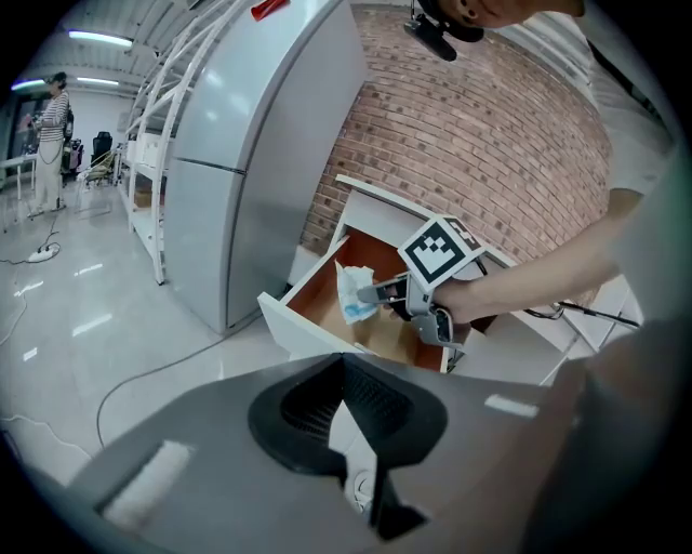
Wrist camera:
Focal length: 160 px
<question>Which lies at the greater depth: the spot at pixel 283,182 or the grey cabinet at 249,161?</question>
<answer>the spot at pixel 283,182</answer>
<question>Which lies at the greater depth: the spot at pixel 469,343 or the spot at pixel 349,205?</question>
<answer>the spot at pixel 469,343</answer>
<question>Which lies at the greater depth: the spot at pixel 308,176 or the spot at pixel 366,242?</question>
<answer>the spot at pixel 308,176</answer>
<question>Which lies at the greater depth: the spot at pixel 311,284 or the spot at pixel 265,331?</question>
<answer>the spot at pixel 265,331</answer>
